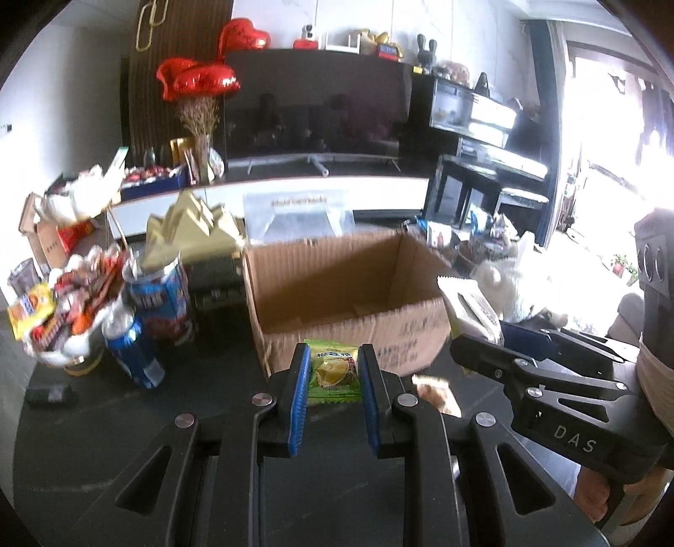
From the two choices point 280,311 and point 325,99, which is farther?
point 325,99

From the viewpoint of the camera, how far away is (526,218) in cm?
175.4

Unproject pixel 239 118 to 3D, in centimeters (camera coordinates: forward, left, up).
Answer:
(118.9, 53.9, 96.4)

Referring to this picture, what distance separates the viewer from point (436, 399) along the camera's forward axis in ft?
0.910

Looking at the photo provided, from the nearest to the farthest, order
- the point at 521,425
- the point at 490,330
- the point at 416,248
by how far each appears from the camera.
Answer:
the point at 521,425
the point at 490,330
the point at 416,248

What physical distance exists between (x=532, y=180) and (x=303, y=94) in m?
1.832

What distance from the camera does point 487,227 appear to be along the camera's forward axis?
58.1cm

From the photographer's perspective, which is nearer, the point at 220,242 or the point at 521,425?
the point at 521,425

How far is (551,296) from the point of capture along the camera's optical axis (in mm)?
440

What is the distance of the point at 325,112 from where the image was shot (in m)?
1.309

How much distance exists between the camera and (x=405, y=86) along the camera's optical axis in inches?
49.93

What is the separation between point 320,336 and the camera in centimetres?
21.3

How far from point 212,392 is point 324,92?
5.197 ft

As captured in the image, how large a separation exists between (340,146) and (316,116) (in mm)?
257

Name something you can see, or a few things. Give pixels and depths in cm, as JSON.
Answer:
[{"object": "small green durian candy packet", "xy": [332, 373], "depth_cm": 11.4}, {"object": "open cardboard box", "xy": [350, 303], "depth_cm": 41.5}]

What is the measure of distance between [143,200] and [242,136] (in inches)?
26.41

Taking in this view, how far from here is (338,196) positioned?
0.457 metres

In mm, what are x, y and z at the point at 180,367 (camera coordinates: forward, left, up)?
(322, 228, -120)
